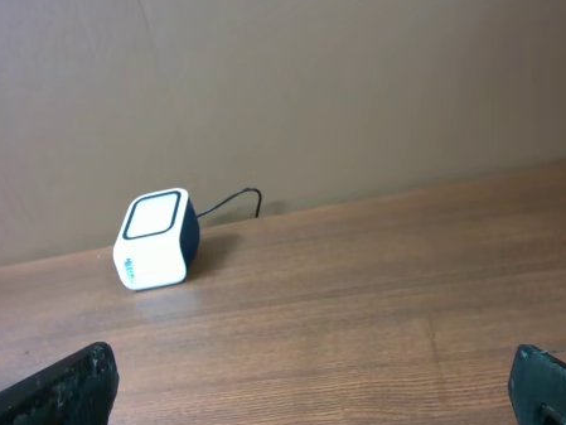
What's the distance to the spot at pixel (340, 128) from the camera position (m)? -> Looks like 0.600 metres.
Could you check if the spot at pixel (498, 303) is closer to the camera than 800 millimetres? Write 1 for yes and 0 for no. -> 1
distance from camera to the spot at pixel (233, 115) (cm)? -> I'd say 61.0 centimetres.
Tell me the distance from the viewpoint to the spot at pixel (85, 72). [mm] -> It's roughly 606 millimetres from the lens.
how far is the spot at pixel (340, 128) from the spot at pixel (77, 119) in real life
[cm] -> My estimate is 39.7 centimetres.
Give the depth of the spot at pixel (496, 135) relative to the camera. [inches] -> It's 22.8 inches away.
